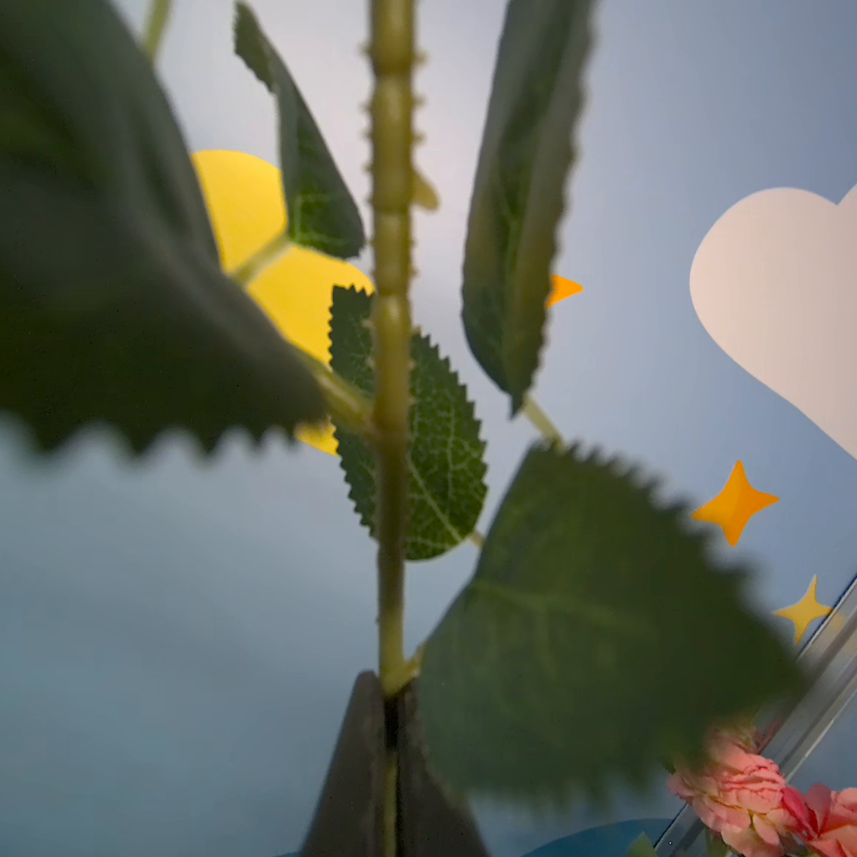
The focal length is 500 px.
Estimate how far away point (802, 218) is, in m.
0.353
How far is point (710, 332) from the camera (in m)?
0.366
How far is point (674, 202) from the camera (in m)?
0.331
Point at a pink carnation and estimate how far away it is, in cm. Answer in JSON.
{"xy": [735, 790], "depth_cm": 35.0}
